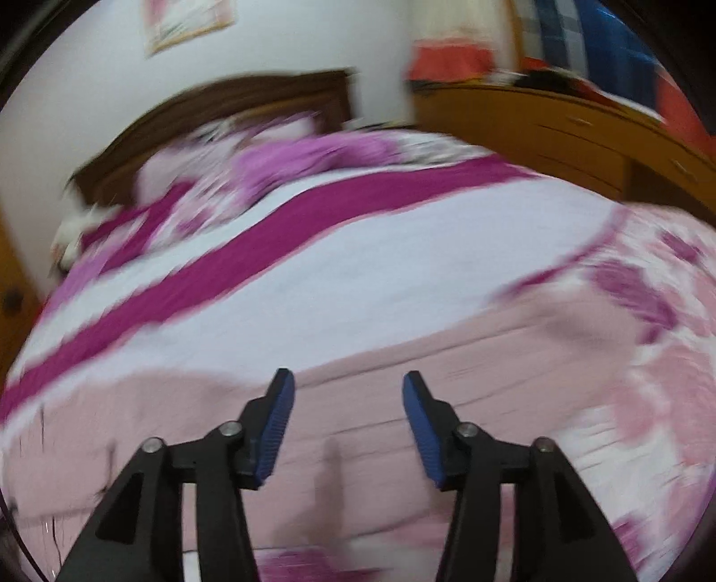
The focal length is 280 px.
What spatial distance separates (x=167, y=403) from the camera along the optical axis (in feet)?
0.692

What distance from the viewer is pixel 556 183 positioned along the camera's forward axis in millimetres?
350

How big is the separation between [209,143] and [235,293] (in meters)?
1.471

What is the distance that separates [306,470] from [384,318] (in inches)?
5.00

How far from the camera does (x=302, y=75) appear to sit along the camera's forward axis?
126.9 cm

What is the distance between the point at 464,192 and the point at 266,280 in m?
0.298

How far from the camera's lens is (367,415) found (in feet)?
0.545

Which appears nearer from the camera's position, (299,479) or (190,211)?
(299,479)

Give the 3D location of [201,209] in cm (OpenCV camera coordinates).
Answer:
(-37.0, -24.7, 60.3)

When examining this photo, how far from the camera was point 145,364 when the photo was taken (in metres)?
0.253

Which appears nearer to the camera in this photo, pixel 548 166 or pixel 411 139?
pixel 411 139

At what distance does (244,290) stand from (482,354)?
0.256 metres

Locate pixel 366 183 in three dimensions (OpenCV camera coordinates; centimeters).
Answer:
(3.3, -20.3, 42.4)

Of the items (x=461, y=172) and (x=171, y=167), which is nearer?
(x=461, y=172)

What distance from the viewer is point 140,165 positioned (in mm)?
1146

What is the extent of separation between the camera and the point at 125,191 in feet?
3.823

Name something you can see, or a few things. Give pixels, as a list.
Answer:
- sweater (401, 368)
- wooden dresser (560, 130)

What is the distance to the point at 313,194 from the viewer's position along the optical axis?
43.0 centimetres
